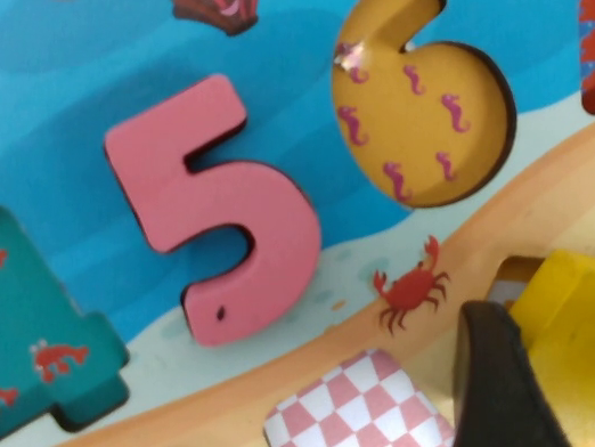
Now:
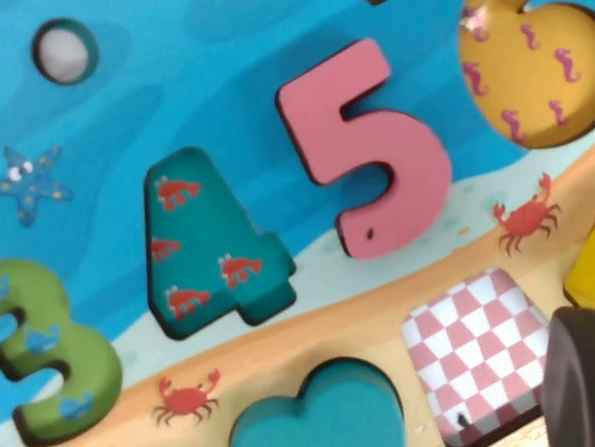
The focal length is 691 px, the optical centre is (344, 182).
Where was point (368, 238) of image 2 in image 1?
[219, 319]
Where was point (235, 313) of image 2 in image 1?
[48, 416]
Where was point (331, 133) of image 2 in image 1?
[173, 189]
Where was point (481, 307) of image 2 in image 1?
[361, 395]
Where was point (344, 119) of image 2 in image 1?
[190, 171]
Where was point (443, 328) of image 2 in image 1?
[316, 423]
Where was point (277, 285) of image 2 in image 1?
[106, 379]
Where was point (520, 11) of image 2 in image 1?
[402, 50]
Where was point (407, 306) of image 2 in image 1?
[271, 398]
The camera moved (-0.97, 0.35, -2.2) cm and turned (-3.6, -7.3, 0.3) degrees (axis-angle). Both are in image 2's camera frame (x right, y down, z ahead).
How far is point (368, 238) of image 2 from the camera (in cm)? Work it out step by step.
Same point in image 1: (219, 319)
Lens distortion: small
With the camera's turn undone = (219, 319) rotated by (3.6, 7.3, -0.3) degrees = (310, 273)
Shift in x = 310 - 368 = -58 px
Pixels from centre = 310 - 344 = -34 px
Depth = (focal length * move right - pixels from centre * move ahead) / shift = (691 * (-0.97) - (-34) * (-2.2)) / (-58) = (-670.27 - 74.8) / (-58) = -745.07 / (-58) = 12.8 cm
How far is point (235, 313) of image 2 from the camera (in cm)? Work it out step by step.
Same point in image 1: (48, 416)
Lens distortion: small
With the camera's turn undone = (48, 416) rotated by (3.6, 7.3, -0.3) degrees = (153, 361)
Shift in x = 153 - 235 = -82 px
Pixels from centre = 153 - 344 = -191 px
Depth = (focal length * move right - pixels from centre * move ahead) / shift = (691 * (-0.97) - (-191) * (-2.2)) / (-82) = (-670.27 - 420.2) / (-82) = -1090.47 / (-82) = 13.3 cm
